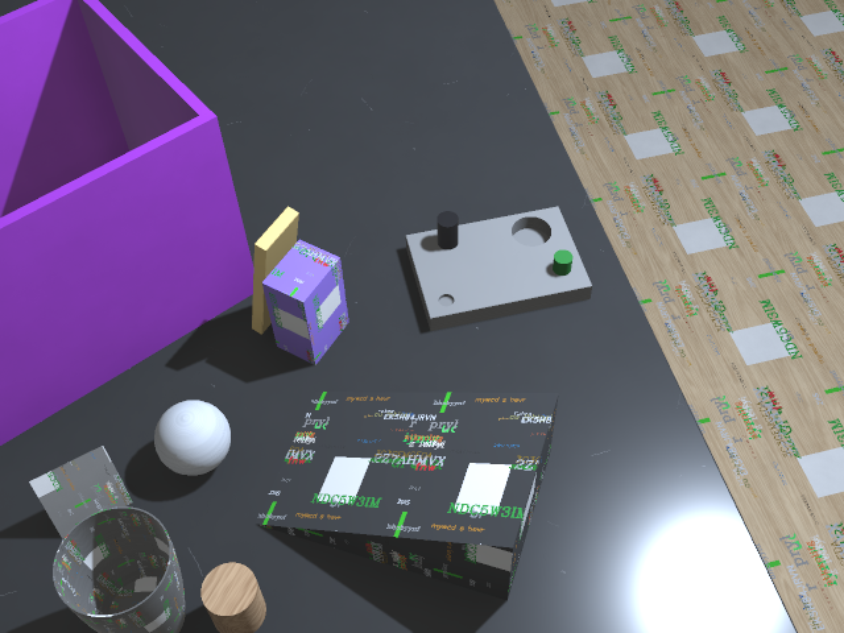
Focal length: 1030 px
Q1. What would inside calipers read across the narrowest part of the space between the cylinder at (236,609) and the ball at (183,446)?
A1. about 9 cm

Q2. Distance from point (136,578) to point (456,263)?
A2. about 37 cm

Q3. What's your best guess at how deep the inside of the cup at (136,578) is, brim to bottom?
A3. about 9 cm

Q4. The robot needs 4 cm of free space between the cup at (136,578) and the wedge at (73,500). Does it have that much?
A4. yes

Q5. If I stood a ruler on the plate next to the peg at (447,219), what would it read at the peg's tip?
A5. about 3 cm

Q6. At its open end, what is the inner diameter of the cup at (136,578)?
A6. about 7 cm

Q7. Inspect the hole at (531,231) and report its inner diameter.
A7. about 4 cm

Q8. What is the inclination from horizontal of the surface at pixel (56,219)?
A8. about 90 deg

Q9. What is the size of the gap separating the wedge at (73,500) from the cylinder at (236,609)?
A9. about 11 cm

